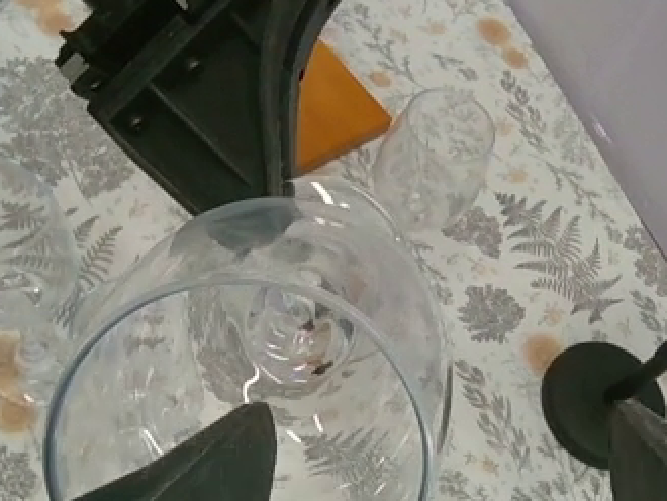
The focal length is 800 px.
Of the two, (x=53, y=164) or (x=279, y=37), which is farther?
(x=53, y=164)

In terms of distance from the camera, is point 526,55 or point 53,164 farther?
point 526,55

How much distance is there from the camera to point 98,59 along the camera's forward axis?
29.5 cm

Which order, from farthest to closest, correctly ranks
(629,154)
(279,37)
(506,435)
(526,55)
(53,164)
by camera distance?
(526,55)
(629,154)
(53,164)
(506,435)
(279,37)

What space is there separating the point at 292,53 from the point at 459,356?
401 millimetres

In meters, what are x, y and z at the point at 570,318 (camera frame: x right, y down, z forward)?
(0.216, 0.061, 0.701)

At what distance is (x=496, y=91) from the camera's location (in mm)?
831

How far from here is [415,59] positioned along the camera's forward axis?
0.83 metres

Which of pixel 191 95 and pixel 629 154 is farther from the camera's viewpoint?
pixel 629 154

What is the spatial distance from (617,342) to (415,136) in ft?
0.87

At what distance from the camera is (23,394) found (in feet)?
1.91

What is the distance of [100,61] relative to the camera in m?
0.30

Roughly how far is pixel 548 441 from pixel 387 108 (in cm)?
35.7

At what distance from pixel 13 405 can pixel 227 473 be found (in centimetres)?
50.9

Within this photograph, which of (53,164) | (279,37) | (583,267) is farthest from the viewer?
(583,267)

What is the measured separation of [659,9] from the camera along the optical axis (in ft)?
2.38

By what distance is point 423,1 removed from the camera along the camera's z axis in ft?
2.89

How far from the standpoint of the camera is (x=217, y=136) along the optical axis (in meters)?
0.30

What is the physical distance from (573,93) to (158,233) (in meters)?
0.46

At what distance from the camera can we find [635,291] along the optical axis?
731mm

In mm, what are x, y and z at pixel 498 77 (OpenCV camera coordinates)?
(175, -183, 843)

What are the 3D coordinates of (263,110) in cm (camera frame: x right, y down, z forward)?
(-2.4, -5.0, 29.9)
